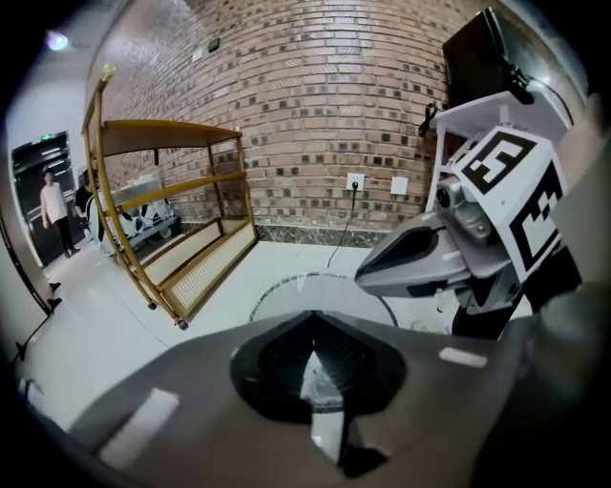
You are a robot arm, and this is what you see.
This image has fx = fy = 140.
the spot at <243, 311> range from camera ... 19.1 in.
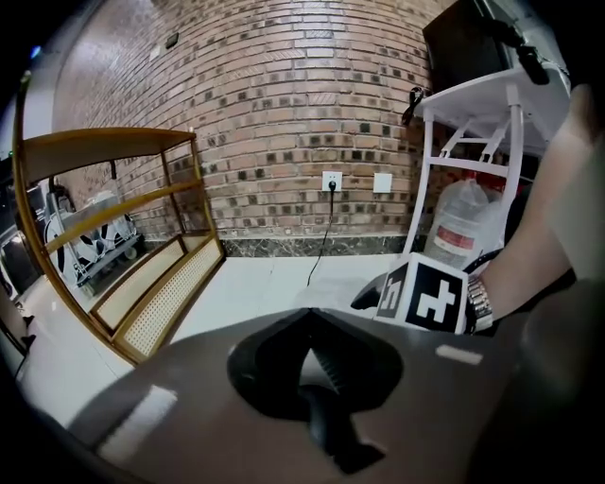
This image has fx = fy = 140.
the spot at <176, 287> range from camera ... 15.6 in.
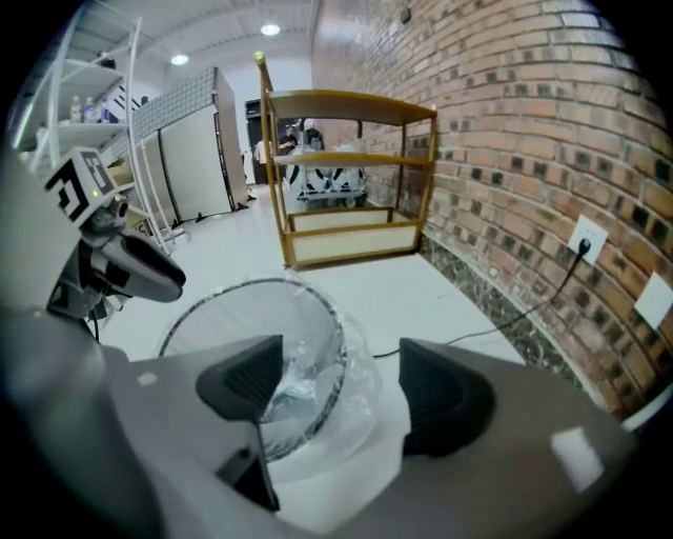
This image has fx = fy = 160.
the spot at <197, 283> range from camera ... 24.3 in.
